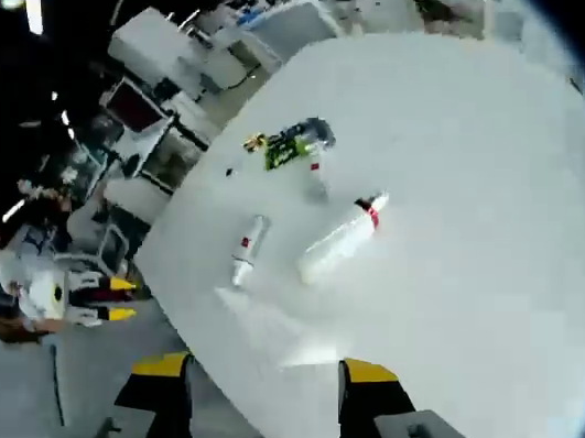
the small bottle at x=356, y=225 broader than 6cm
no
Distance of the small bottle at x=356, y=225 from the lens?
around 27.4cm
